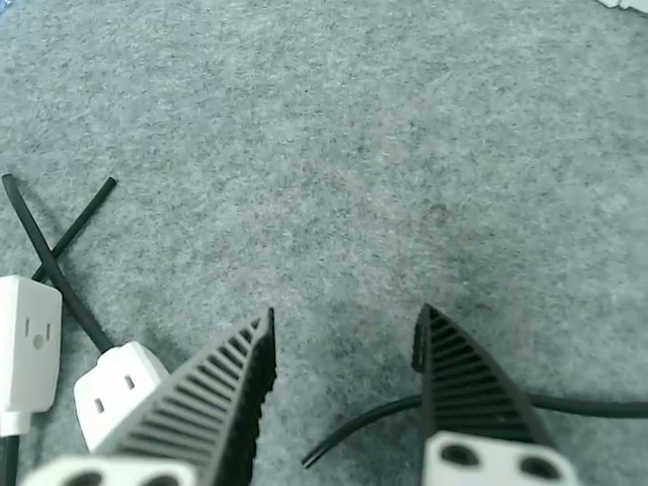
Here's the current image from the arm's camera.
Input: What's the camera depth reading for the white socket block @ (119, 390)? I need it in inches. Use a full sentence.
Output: The distance from the camera to the white socket block @ (119, 390) is 6.0 inches.
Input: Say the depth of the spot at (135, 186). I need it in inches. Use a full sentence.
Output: The spot at (135, 186) lies at roughly 8.8 inches from the camera.
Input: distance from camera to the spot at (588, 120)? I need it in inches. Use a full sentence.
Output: In camera coordinates, the spot at (588, 120) has a depth of 8.4 inches.
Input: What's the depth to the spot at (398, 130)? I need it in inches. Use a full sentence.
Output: Along the camera's viewing axis, the spot at (398, 130) is 8.8 inches out.
